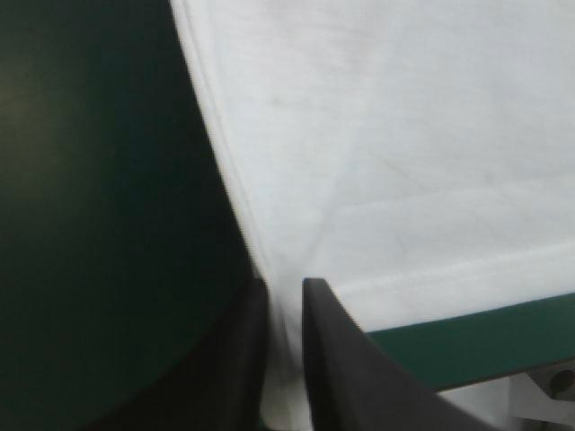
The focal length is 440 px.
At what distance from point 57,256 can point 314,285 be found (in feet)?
0.272

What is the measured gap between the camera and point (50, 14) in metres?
0.121

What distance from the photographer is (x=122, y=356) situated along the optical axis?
0.150 meters

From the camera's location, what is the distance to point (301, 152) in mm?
149

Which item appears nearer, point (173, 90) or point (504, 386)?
point (173, 90)

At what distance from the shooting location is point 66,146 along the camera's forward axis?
130mm

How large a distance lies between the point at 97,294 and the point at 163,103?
65 mm

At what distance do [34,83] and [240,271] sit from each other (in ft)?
0.271

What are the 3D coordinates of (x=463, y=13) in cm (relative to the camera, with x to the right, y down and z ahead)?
(5.9, -6.0, 14.8)

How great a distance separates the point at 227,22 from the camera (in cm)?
13.3

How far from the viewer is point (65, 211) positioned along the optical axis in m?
0.137

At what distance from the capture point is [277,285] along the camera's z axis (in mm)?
151

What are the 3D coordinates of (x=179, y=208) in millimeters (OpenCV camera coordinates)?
(-33, 5, 141)

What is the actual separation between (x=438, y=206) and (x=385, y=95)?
0.149 feet

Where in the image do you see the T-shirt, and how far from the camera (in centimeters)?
(394, 152), 15.7 centimeters

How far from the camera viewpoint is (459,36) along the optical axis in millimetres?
151
